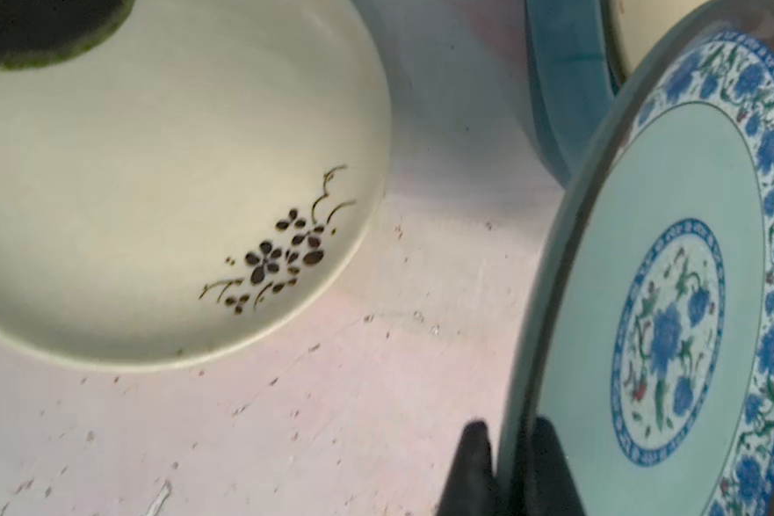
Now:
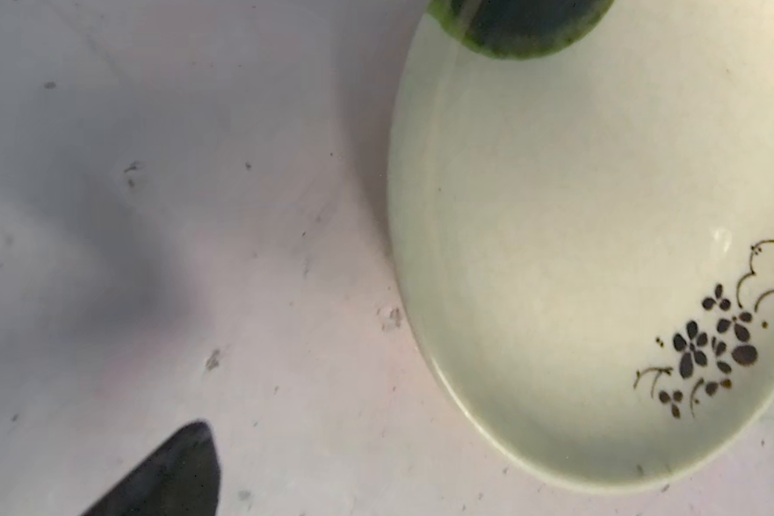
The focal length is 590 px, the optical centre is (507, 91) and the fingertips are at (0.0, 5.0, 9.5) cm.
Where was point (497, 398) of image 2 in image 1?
[28, 316]
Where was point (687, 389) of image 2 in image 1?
[255, 292]
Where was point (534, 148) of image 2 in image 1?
[62, 130]
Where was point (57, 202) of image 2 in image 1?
out of view
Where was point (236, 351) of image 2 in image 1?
out of view
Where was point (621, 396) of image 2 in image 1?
[184, 305]
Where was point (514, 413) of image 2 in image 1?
[45, 324]
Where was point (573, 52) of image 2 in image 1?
[94, 54]
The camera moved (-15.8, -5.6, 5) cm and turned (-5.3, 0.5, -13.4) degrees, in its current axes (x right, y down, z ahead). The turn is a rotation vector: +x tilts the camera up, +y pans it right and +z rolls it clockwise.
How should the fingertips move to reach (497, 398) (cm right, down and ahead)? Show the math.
Match in image 1: (28, 316)
Lens distortion: small
Without the rotation = (28, 316) rotated by (5.3, -0.5, 13.4) degrees = (-2, 143)
Parallax in x = -2 − 497 = -499 px
Pixels from centre = -2 − 507 = -509 px
Depth = (focal length × move right − pixels from centre × move ahead) / parallax = (590 × (-15.8) − (-509) × 5) / (-499) = (-9322 − (-2545)) / (-499) = -6777 / (-499) = 13.6 cm
Right of the camera ≈ -0.2 cm
Down from the camera ≈ 6.6 cm
From the fingertips = (right, down, depth) − fingertips = (-0.2, 6.6, 13.6) − (0.0, 5.0, 9.5) = (-0.2, 1.6, 4.1) cm
If I closed now, would that point be between the fingertips? no
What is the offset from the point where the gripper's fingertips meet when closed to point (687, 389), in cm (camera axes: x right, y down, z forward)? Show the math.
Match in image 1: (255, 292)
Lens distortion: small
Without the rotation = (255, 292) rotated by (5.3, -0.5, 13.4) degrees = (222, 171)
Parallax in x = 222 − 687 = -465 px
Pixels from centre = 222 − 507 = -285 px
Depth = (focal length × move right − pixels from centre × move ahead) / parallax = (590 × (-15.8) − (-285) × 5) / (-465) = (-9322 − (-1425)) / (-465) = -7897 / (-465) = 17.0 cm
Right of the camera ≈ 5.2 cm
Down from the camera ≈ 8.0 cm
From the fingertips = (right, down, depth) − fingertips = (5.2, 8.0, 17.0) − (0.0, 5.0, 9.5) = (5.2, 3.0, 7.5) cm
If I closed now, would that point be between the fingertips? no
